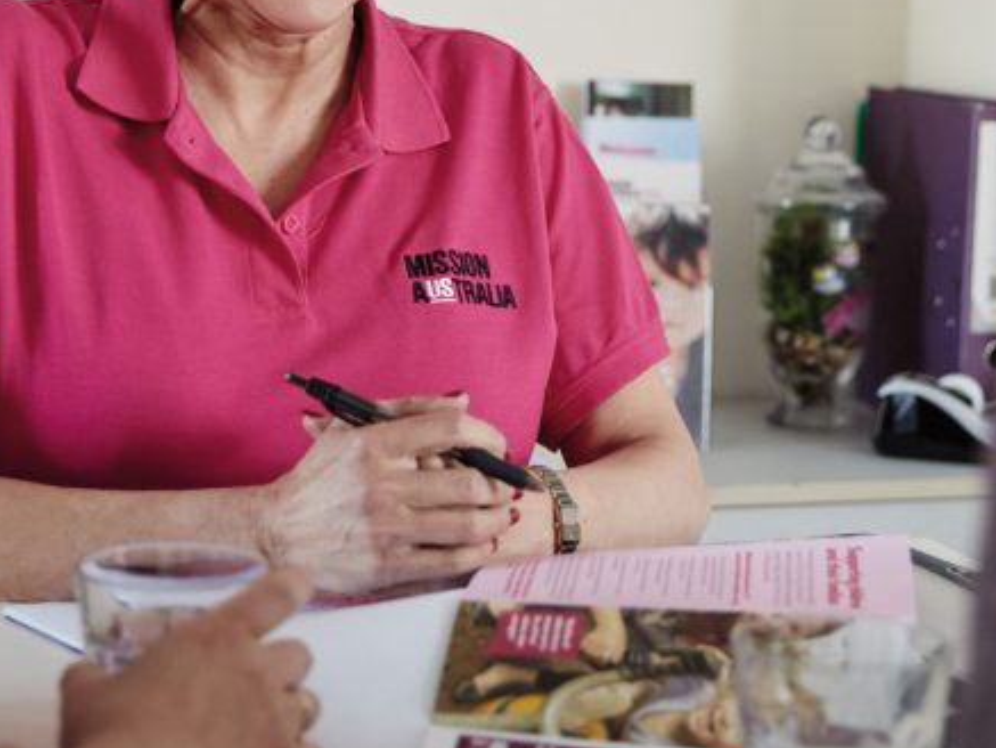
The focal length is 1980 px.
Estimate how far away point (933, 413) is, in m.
2.57
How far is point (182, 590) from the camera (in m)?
1.11
